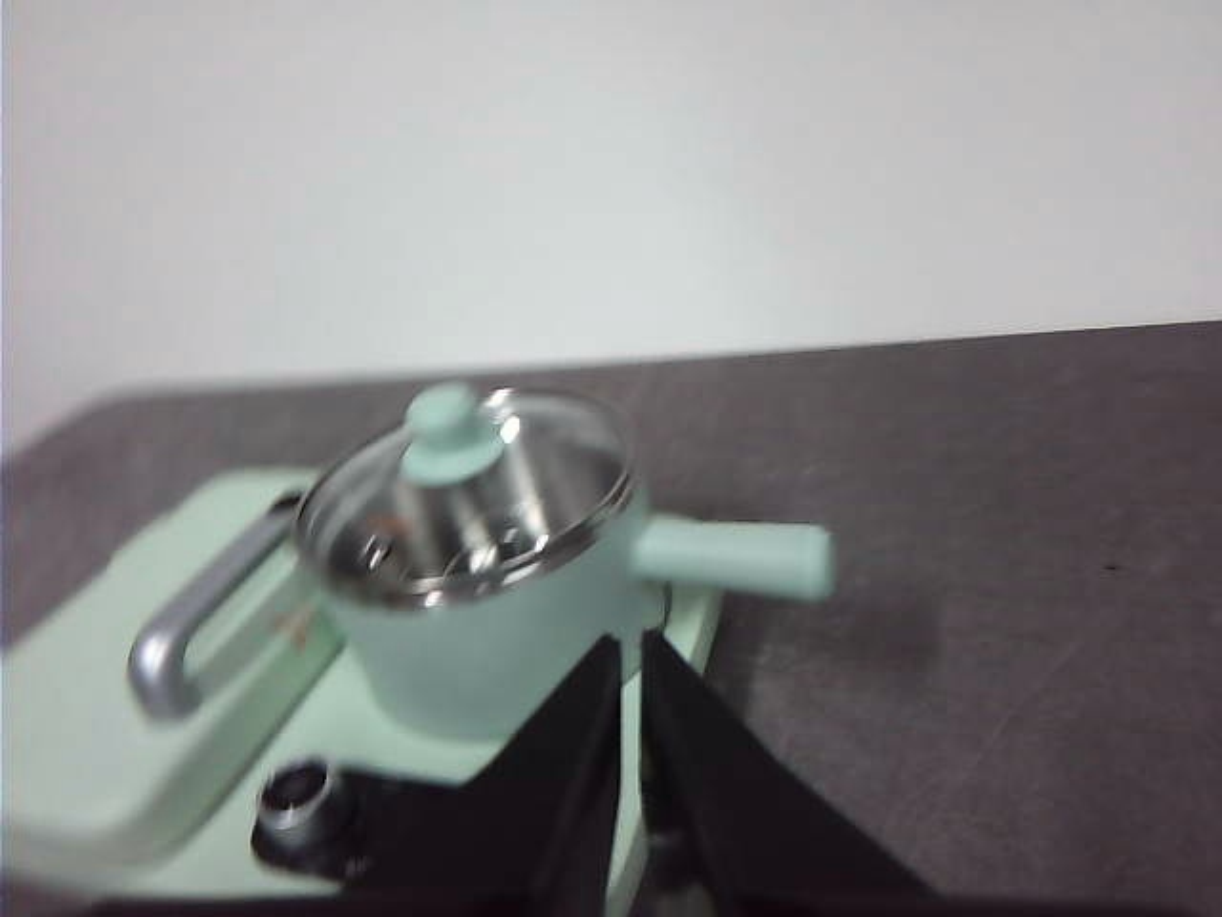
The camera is 340 millimeters above the work surface.
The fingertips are 252 millimeters off the work surface.
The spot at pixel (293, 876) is 58 millimeters above the work surface.
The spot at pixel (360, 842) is 58 millimeters above the work surface.
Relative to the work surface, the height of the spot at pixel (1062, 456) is 0 millimeters.
